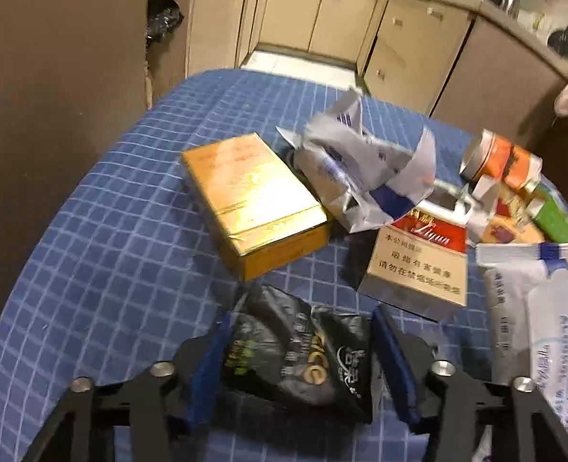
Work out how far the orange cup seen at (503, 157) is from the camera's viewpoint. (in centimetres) ~21.6 centimetres.
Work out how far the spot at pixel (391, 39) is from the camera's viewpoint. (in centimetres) ~122.2 centimetres.
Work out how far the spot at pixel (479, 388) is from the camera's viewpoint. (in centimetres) ~6.2 centimetres.
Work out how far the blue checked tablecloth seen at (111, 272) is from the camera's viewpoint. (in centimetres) ~13.2 centimetres.
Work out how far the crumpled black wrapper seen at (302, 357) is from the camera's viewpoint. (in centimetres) ~9.8 centimetres.
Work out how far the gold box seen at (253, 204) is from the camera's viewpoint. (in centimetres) ~14.7 centimetres.
